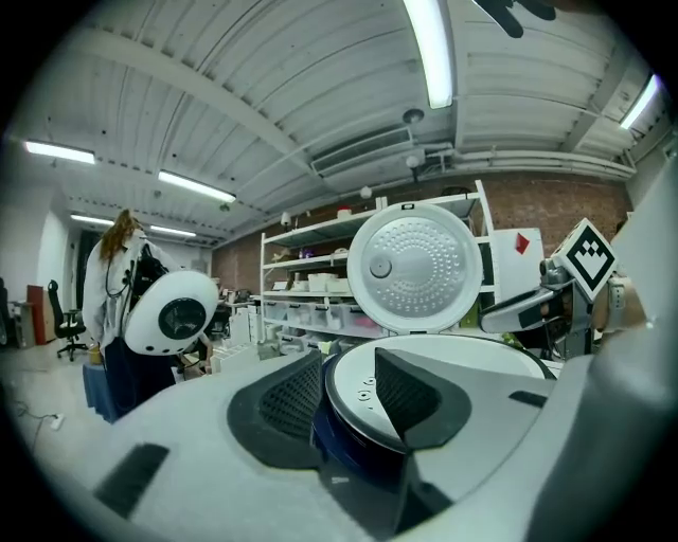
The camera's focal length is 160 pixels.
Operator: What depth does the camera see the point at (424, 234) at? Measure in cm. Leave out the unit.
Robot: 30
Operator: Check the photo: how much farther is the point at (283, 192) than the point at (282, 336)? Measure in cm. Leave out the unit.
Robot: 85
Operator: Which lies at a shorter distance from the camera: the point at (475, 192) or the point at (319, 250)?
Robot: point at (475, 192)
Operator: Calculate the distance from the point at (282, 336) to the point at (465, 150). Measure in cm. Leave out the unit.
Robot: 352
